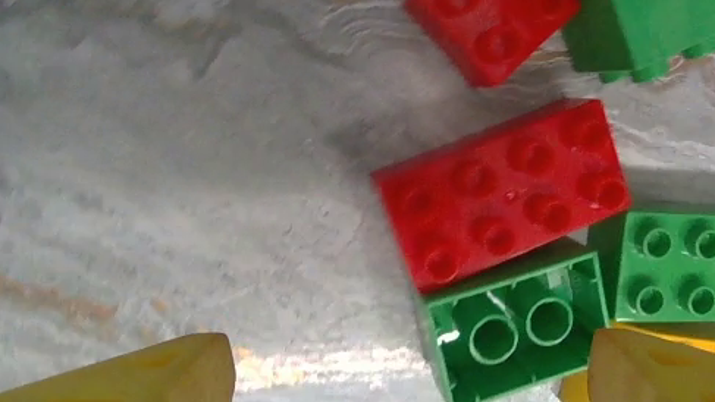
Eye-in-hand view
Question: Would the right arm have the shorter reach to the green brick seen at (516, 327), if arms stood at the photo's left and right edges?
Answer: Yes.

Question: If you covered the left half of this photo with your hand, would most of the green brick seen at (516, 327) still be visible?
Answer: Yes.

